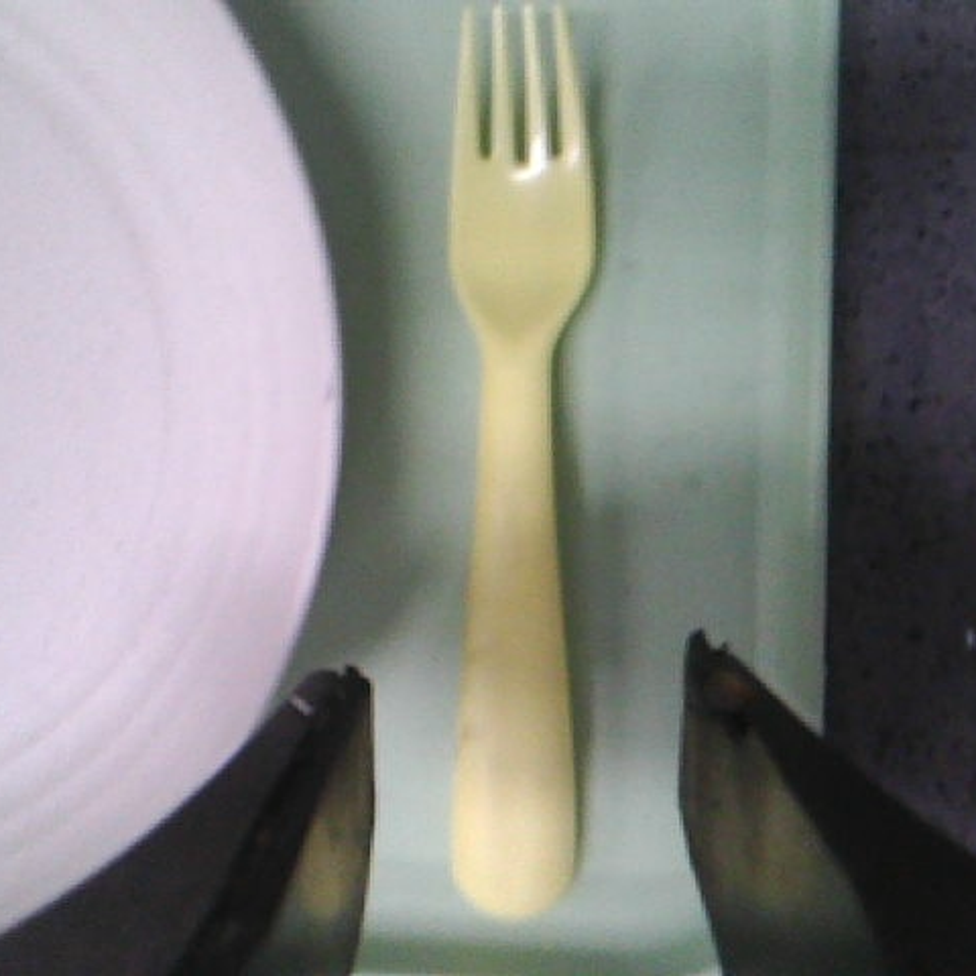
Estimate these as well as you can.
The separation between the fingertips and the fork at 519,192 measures 10cm.
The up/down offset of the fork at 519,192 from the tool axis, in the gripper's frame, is 5cm up.
